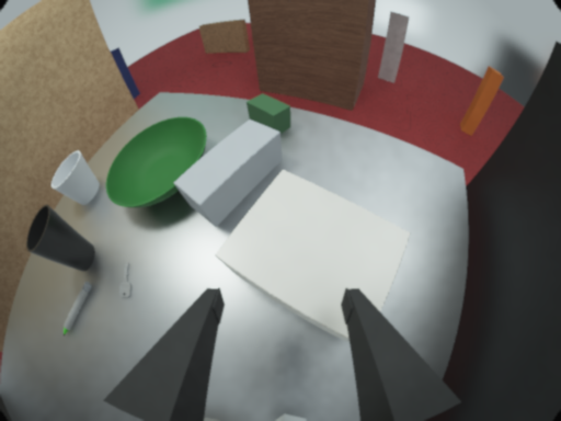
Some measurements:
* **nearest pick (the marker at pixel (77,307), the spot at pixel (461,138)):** the marker at pixel (77,307)
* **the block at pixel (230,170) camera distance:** 9.1 inches
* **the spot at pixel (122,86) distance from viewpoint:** 20.1 inches
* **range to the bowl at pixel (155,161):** 12.7 inches
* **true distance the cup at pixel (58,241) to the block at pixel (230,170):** 10.1 inches
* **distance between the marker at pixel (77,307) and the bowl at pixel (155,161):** 10.9 inches
